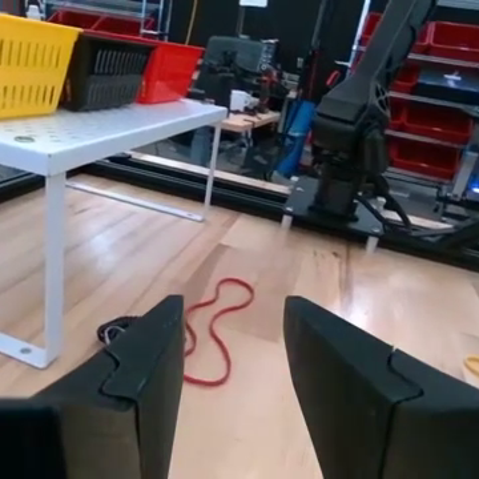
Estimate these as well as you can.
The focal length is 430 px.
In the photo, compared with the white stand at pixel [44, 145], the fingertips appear lower.
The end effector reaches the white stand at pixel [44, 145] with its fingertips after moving 9.0 cm left, 2.7 cm up and 12.8 cm forward.
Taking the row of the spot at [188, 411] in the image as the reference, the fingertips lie above it.
